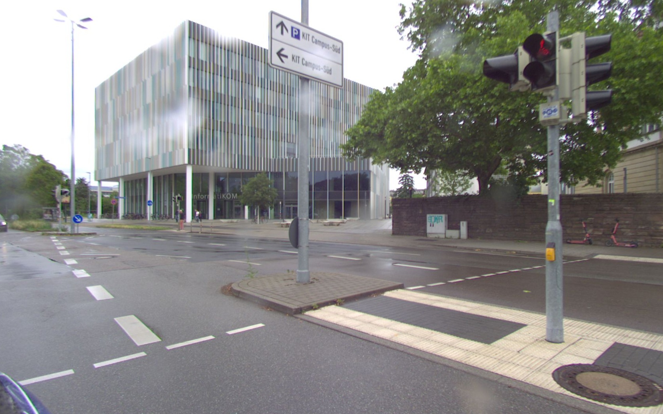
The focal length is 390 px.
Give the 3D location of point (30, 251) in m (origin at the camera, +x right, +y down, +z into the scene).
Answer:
(-11.95, 1.74, 15.93)

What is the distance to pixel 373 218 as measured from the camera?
68.1m

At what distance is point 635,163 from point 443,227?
1816 centimetres

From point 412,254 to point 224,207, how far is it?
188ft

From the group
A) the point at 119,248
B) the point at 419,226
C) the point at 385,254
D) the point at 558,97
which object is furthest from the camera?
the point at 419,226

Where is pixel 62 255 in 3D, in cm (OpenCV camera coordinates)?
(-937, 166, 1394)

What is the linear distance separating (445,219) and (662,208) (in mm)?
9623

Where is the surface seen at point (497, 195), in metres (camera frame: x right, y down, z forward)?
(8.71, -0.59, 20.33)

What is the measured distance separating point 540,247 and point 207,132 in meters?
50.8

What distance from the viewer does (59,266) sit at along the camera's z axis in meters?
11.1

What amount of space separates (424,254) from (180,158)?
50.1 metres

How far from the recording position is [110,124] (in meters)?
79.6

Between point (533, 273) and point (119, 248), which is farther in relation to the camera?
point (119, 248)

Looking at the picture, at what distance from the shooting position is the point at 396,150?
59.4 feet

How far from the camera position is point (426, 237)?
2340 cm

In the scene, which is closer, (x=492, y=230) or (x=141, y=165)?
(x=492, y=230)

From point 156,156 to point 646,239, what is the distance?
6311 cm

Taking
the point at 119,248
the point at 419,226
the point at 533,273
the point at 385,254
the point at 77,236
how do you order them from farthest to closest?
the point at 77,236
the point at 419,226
the point at 119,248
the point at 385,254
the point at 533,273

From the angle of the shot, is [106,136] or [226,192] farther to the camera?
[106,136]

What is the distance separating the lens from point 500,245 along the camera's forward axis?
1828 centimetres

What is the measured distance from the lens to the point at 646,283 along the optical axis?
1628 centimetres

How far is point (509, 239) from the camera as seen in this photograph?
66.2 ft

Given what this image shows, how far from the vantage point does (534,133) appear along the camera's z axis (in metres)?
16.1
